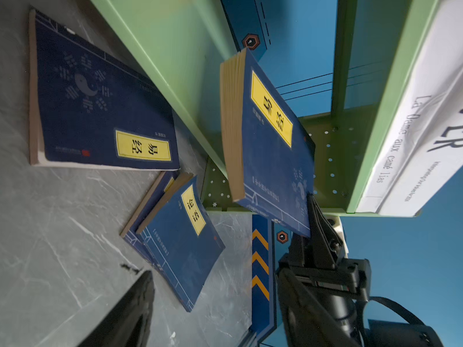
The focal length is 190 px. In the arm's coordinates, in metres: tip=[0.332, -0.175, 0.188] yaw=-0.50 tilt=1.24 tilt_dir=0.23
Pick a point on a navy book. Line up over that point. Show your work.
Navy book: at (177, 233)
Going straight down, the gripper lands at: (26, 254)
Gap right in the picture ≈ 0.180 m
Gap up in the picture ≈ 0.004 m
Picture right, in the arm's axes = (cos(yaw), sin(yaw)) = (cos(-0.50), sin(-0.50)) = (0.878, -0.479)
Picture up, in the arm's axes = (-sin(yaw), cos(yaw)) = (0.479, 0.878)
Move = gap right × picture right + gap up × picture up = 0.180 × (0.878, -0.479) + 0.004 × (0.479, 0.878) = (0.160, -0.083) m
New position = tip + move = (0.332, -0.175) + (0.160, -0.083) = (0.492, -0.258) m
Distance to move = √(0.160² + (-0.083)²) = 0.180 m
Already lined up (within 0.02 m)? 0.180 ≥ 0.02, so no
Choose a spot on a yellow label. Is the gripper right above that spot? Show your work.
Yellow label: at (196, 218)
Going straight down, the gripper lands at: (26, 254)
Gap right in the picture ≈ 0.234 m
Gap up in the picture ≈ 0.024 m
Picture right, in the arm's axes = (cos(yaw), sin(yaw)) = (cos(-0.50), sin(-0.50)) = (0.878, -0.479)
Picture up, in the arm's axes = (-sin(yaw), cos(yaw)) = (0.479, 0.878)
Move = gap right × picture right + gap up × picture up = 0.234 × (0.878, -0.479) + 0.024 × (0.479, 0.878) = (0.217, -0.091) m
New position = tip + move = (0.332, -0.175) + (0.217, -0.091) = (0.549, -0.266) m
Distance to move = √(0.217² + (-0.091)²) = 0.235 m
Lined up (within 0.02 m)? 0.235 ≥ 0.02, so no
